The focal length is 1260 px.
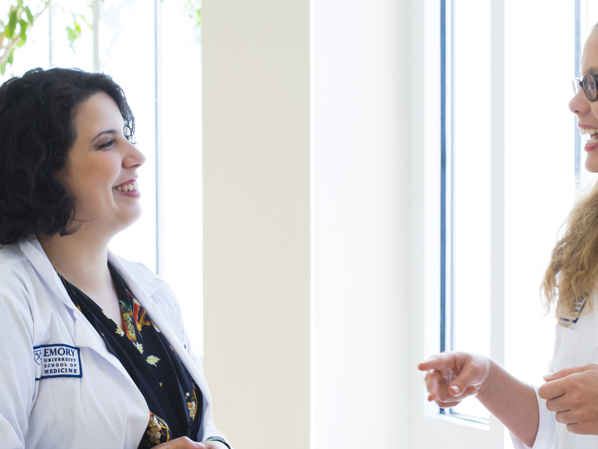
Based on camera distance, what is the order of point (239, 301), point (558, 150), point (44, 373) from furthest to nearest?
point (239, 301) → point (558, 150) → point (44, 373)

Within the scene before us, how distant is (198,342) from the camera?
4223mm

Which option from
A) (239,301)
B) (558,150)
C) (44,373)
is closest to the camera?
(44,373)

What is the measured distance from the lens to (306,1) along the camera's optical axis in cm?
298

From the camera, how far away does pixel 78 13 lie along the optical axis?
4665 mm

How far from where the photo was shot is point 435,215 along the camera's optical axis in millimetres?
3041

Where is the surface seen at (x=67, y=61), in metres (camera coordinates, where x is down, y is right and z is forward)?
(-0.65, -0.93, 5.10)

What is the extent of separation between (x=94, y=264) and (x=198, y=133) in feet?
7.09

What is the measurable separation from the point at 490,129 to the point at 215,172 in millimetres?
811

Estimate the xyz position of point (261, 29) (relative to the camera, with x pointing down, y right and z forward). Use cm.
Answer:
(-49, -9, 317)

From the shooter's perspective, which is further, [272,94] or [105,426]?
[272,94]

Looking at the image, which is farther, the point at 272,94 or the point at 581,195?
the point at 272,94

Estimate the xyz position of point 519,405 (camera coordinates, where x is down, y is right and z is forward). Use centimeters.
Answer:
(29, 36, 203)

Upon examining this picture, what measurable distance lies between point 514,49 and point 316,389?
2.95 feet

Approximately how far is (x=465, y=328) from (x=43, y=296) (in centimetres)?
133

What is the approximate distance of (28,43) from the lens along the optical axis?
17.1 feet

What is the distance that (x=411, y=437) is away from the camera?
306 cm

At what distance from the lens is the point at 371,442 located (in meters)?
3.04

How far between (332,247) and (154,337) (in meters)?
0.98

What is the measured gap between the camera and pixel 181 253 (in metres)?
4.26

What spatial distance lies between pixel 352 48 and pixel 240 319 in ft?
2.48

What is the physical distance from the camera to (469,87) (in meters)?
2.99

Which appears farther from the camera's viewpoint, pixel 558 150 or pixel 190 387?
pixel 558 150
